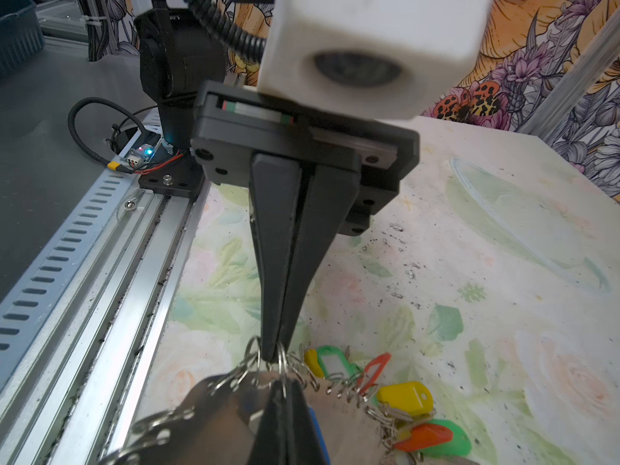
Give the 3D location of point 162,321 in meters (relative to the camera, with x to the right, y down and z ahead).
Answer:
(-0.126, 0.071, 0.207)

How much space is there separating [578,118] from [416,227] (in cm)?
59.8

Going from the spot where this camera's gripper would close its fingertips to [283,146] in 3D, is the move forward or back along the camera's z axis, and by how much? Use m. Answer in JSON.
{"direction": "forward", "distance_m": 0.017}

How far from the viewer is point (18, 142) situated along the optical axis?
0.303 meters

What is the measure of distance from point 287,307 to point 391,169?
8.0 cm

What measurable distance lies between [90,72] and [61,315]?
18.84 inches

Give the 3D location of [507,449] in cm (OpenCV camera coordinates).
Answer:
(14.9, 15.4, 20.5)

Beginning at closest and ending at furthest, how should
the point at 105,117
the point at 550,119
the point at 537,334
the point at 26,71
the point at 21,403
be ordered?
1. the point at 21,403
2. the point at 537,334
3. the point at 105,117
4. the point at 26,71
5. the point at 550,119

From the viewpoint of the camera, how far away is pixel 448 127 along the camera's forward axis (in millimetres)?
620

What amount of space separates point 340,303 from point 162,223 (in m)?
0.207

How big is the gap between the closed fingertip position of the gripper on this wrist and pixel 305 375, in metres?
0.029

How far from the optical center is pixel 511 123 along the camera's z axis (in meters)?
0.730

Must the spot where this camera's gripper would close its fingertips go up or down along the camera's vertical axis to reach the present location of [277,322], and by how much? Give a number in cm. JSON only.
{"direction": "up", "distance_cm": 2.0}

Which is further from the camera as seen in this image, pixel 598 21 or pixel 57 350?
pixel 598 21

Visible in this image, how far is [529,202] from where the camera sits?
0.470 meters

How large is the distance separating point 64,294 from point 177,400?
13.4cm

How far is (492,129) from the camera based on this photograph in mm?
663

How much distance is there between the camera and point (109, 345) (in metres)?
0.186

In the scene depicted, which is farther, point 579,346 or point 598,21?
point 598,21

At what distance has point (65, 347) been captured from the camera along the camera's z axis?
177mm

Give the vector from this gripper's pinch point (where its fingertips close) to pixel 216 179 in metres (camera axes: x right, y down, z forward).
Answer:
(-0.041, -0.081, 0.047)

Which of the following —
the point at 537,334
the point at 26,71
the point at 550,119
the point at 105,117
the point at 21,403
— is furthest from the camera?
the point at 550,119

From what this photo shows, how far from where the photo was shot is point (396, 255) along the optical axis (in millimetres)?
317

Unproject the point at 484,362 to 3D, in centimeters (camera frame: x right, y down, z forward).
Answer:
(15.8, 11.2, 25.0)

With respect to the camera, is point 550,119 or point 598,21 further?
point 550,119

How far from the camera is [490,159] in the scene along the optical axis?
1.810 ft

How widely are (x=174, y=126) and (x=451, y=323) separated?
37.1 cm
